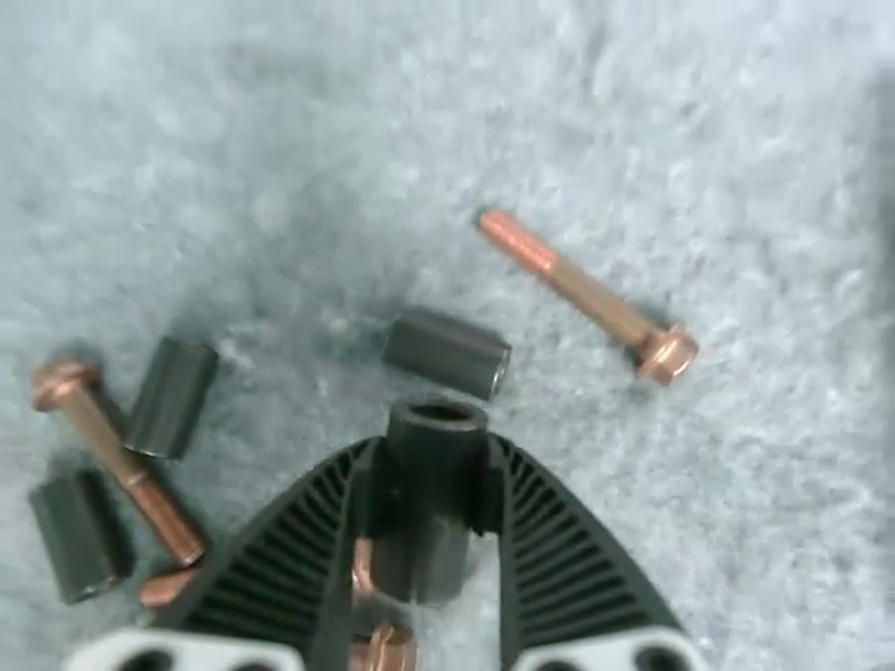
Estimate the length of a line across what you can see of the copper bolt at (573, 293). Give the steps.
Actual size ≈ 7.2 cm
Opposite edges: (480, 231), (686, 368)
Apparent size = √((686 - 480)² + (368 - 231)²) = 247 px
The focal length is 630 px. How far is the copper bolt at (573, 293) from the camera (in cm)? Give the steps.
Depth = focal length × actual size / apparent size = 630 × 7.2 / 247 = 18.4 cm
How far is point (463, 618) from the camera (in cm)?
17.4
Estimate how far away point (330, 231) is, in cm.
20.1
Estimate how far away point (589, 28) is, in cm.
20.6
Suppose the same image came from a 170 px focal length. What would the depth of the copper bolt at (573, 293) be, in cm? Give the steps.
Depth = focal length × actual size / apparent size = 170 × 7.2 / 247 = 5.0 cm
